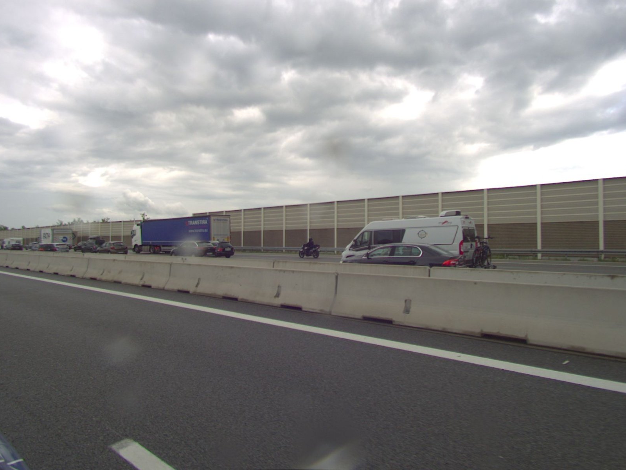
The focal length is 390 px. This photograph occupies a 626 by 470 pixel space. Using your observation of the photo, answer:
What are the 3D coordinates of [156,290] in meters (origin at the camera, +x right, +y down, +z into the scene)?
(-4.63, 1.58, 11.31)

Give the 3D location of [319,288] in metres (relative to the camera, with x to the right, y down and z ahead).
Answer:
(0.13, 1.04, 7.88)

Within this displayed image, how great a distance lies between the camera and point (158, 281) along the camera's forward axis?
11.6 m

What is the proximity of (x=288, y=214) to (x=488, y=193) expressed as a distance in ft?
77.2

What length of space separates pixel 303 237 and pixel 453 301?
41.5 metres

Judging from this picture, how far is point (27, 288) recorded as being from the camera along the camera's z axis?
12178 millimetres

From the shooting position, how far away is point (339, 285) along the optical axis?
774 cm

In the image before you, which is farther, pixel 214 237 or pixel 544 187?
pixel 214 237

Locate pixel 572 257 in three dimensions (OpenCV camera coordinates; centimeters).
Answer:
(1977, 168, 3087)

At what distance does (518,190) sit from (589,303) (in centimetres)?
3174

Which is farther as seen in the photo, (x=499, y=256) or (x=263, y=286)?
(x=499, y=256)

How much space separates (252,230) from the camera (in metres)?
53.5

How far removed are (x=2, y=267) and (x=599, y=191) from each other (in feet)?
133

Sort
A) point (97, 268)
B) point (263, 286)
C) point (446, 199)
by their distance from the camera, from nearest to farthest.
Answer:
point (263, 286)
point (97, 268)
point (446, 199)

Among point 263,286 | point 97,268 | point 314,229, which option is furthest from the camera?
point 314,229

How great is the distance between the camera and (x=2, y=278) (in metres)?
16.2

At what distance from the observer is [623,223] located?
2887cm

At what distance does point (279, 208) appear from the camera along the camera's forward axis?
1983 inches

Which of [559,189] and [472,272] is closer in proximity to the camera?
[472,272]

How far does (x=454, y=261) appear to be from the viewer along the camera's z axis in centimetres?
1266

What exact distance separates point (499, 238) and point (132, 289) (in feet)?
45.1

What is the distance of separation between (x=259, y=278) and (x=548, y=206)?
101 feet

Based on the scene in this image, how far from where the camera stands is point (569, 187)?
103ft
